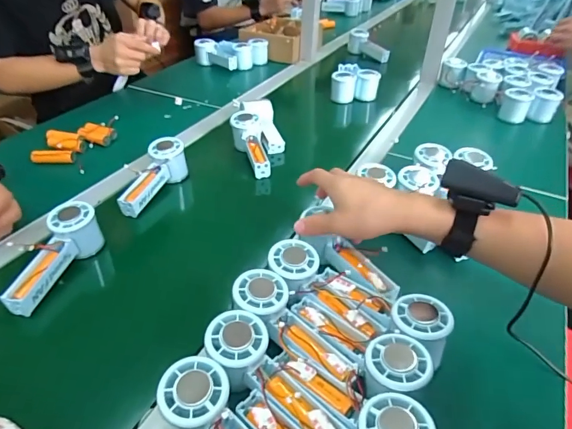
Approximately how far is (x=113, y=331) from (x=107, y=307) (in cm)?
6.5

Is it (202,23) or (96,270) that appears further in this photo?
(202,23)

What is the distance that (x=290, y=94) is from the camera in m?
1.351

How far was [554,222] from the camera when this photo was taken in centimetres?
39.2

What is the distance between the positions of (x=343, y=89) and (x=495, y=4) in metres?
1.388

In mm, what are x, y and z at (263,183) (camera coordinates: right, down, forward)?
(-39, -54, 707)

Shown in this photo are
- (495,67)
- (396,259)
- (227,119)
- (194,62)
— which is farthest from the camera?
(194,62)

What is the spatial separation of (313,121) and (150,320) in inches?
32.72

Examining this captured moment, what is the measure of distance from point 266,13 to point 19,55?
925mm

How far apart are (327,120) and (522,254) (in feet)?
3.605

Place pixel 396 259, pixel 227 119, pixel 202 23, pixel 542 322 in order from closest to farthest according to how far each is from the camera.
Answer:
1. pixel 542 322
2. pixel 396 259
3. pixel 227 119
4. pixel 202 23

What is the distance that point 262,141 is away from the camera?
0.784 meters

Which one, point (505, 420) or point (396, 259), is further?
point (396, 259)

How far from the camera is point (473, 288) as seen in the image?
497 millimetres

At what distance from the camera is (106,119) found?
0.947 meters

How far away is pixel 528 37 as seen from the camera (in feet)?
4.152

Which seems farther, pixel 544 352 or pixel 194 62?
pixel 194 62

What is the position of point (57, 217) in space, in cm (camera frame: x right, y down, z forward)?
(-29.4, 0.4, 51.6)

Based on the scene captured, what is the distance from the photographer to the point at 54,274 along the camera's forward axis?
19.34 inches

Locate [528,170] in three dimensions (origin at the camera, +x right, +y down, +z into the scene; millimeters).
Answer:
(540, -99, 909)

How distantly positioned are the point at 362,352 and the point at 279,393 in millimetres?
90

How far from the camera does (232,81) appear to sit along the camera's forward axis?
111.8 cm

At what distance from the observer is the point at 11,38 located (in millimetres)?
855
